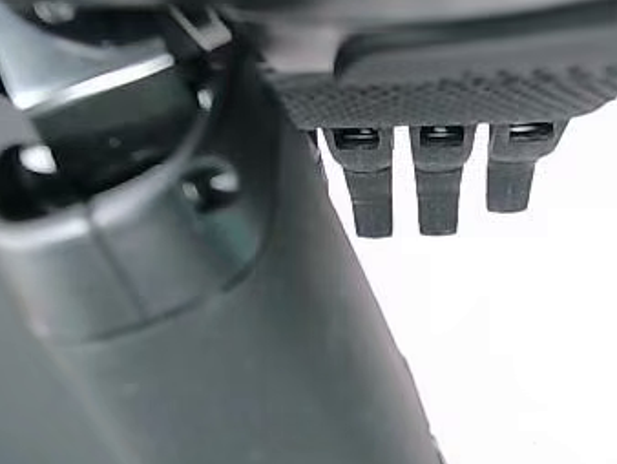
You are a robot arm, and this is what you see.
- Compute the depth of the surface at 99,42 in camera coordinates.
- Roughly 0.055 m
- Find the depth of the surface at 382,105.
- Roughly 0.085 m
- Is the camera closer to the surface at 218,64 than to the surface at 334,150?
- Yes
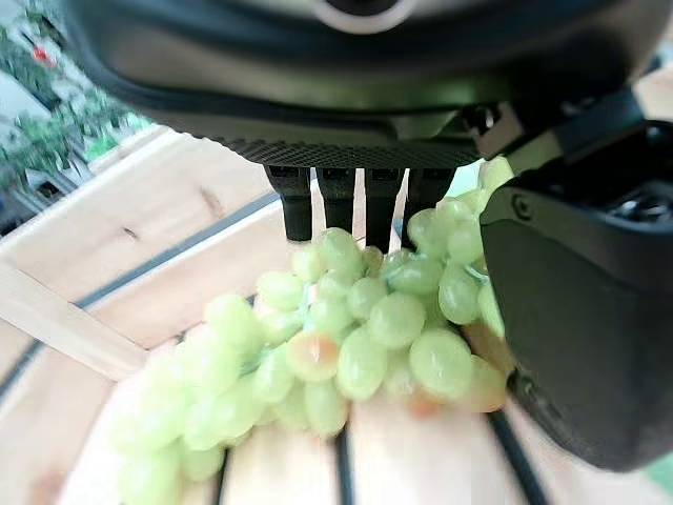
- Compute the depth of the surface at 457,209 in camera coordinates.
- Roughly 0.138 m
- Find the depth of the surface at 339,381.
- Roughly 0.128 m
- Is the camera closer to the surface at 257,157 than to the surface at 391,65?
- No
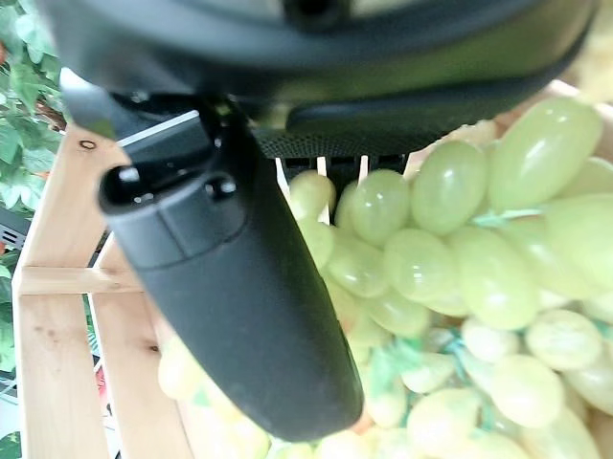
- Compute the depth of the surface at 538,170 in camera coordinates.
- Roughly 0.089 m
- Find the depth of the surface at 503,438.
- Roughly 0.120 m
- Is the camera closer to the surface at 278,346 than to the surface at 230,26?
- No
